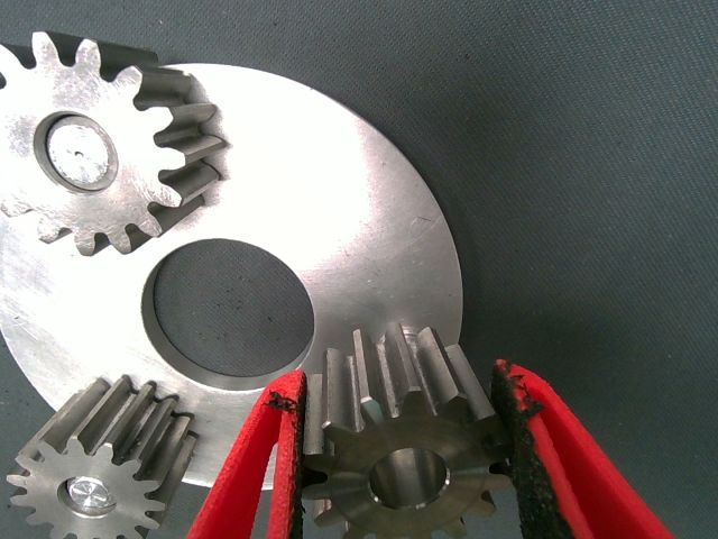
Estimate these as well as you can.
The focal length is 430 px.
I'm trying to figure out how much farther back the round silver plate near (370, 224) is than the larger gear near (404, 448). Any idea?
34 mm
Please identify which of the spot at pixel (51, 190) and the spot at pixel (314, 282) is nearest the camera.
the spot at pixel (51, 190)
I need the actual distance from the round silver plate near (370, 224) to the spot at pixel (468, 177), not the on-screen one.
30 mm
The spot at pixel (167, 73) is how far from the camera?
89 mm
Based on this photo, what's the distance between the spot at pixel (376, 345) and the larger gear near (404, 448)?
25 mm
